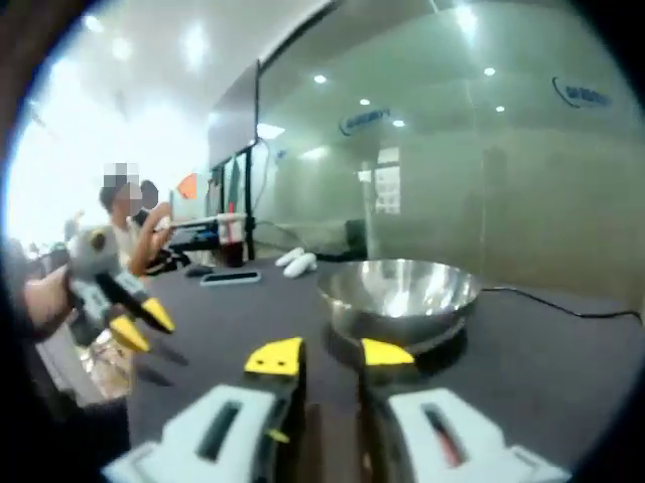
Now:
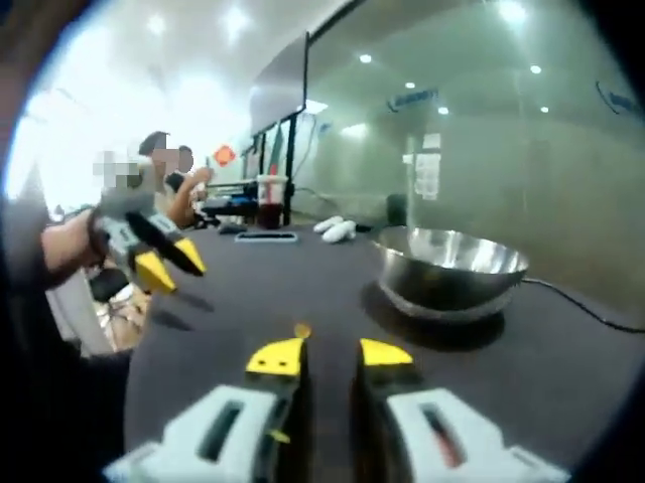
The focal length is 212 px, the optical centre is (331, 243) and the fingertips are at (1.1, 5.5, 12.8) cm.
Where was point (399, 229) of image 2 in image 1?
[349, 267]
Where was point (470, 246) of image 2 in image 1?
[422, 273]
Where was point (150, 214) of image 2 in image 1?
[117, 274]
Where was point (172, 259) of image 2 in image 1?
[143, 317]
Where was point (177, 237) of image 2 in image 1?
[144, 298]
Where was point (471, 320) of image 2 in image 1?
[428, 349]
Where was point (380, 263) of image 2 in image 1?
[329, 309]
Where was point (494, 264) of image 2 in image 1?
[447, 290]
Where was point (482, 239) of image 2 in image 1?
[435, 264]
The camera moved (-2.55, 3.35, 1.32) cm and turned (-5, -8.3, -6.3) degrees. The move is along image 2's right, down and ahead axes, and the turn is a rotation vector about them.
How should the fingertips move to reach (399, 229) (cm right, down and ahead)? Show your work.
In image 1: (349, 267)
Lens distortion: small
Without the rotation = (349, 267) rotated by (5, 8.3, 6.3) degrees = (378, 252)
Parallax in y = 252 − 229 = 23 px
Pixels from centre = 252 − 243 = 9 px
Depth = (focal length × move down − pixels from centre × move ahead) / parallax = (212 × 3.35 − 9 × 1.32) / 23 = (710.2 − 11.88) / 23 = 698.32 / 23 = 30.4 cm
Right of the camera ≈ 10.1 cm
Down from the camera ≈ -2.0 cm
Offset = (right, down, depth) − fingertips = (10.1, -2.0, 30.4) − (1.1, 5.5, 12.8) = (9.0, -7.5, 17.6) cm
If I closed now, would that point be between the fingertips? no
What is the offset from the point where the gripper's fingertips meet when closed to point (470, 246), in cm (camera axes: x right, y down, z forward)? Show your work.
In image 1: (422, 273)
Lens distortion: too large to triangulate
Depth ≈ 26.8 cm
Right of the camera ≈ 20.7 cm
Down from the camera ≈ 0.4 cm
Offset = (right, down, depth) − fingertips = (20.7, 0.4, 26.8) − (1.1, 5.5, 12.8) = (19.6, -5.1, 14.0) cm
If I closed now, would that point be between the fingertips? no
